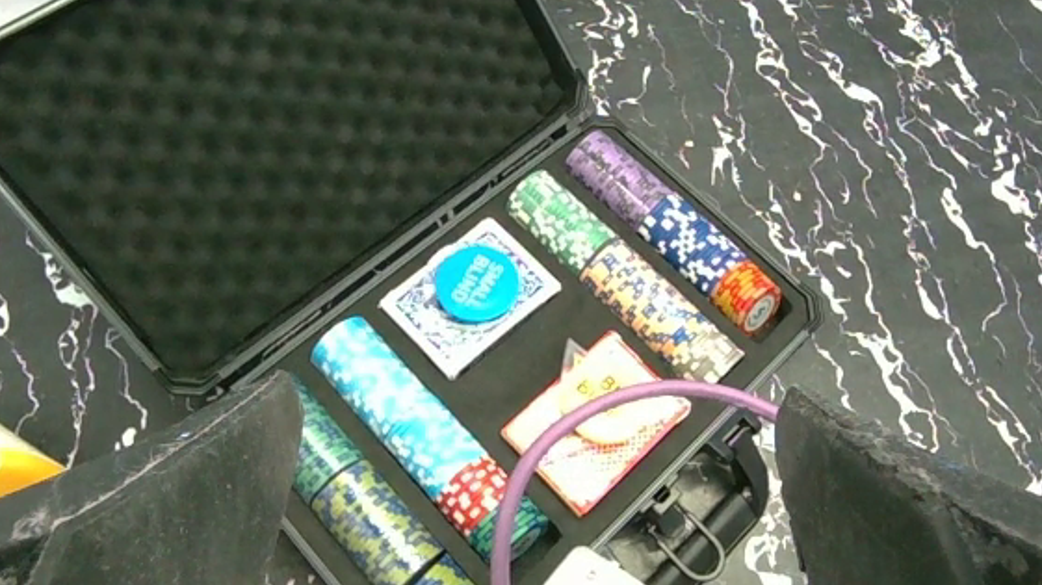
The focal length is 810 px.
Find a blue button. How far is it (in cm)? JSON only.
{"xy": [474, 277], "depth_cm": 47.4}
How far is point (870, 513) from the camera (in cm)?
10.5
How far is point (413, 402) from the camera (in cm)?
44.6
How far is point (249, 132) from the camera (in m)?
0.471
